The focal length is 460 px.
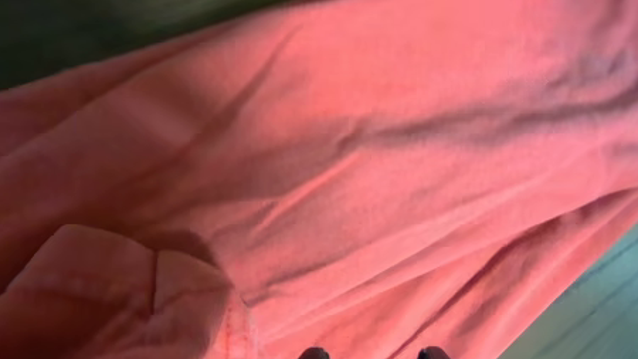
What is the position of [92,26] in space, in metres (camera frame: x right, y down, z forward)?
(-0.072, -0.049, 0.161)

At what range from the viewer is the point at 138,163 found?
0.494 ft

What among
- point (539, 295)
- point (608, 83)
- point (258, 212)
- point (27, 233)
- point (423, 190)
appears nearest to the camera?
point (27, 233)

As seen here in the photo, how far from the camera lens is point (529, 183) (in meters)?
0.209

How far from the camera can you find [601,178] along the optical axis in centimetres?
23.6

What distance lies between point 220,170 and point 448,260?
106 millimetres

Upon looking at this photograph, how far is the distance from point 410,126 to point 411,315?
0.263 ft

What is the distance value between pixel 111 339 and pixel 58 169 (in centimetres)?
5.1

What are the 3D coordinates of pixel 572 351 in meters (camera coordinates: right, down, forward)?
(0.146, 0.099, 0.244)

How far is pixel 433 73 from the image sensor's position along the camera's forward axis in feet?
0.645

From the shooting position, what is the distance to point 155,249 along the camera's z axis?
0.494 ft

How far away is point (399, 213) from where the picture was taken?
0.583 feet

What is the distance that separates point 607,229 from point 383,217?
161 millimetres

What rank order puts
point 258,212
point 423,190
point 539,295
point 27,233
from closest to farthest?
point 27,233 → point 258,212 → point 423,190 → point 539,295

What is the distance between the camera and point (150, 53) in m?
0.163

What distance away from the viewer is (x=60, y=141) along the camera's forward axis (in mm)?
142

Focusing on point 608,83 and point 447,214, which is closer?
point 447,214

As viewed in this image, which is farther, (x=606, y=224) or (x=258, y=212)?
(x=606, y=224)

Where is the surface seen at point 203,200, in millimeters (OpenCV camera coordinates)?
(-37, 7, 155)

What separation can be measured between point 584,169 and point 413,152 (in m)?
0.110

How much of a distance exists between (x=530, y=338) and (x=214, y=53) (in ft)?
0.681

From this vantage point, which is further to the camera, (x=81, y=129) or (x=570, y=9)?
(x=570, y=9)

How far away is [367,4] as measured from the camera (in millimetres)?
185
